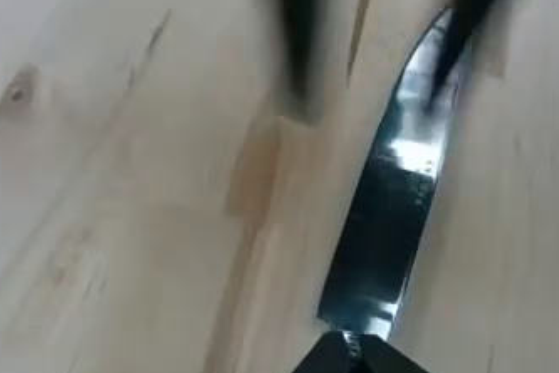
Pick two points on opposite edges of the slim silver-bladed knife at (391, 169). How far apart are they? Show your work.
True size ≈ 1.9 cm
Edges: (366, 161), (437, 185)
Apparent size = √((437 - 366)² + (185 - 161)²) = 75 px
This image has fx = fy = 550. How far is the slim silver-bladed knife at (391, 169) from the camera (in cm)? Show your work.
Distance from the camera = focal length · true size / apparent size = 550 · 1.9 / 75 = 13.9 cm
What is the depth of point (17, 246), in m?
0.126
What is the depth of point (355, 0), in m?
0.162
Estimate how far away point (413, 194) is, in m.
0.136
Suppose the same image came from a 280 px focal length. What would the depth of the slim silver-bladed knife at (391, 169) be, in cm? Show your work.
Distance from the camera = focal length · true size / apparent size = 280 · 1.9 / 75 = 7.1 cm
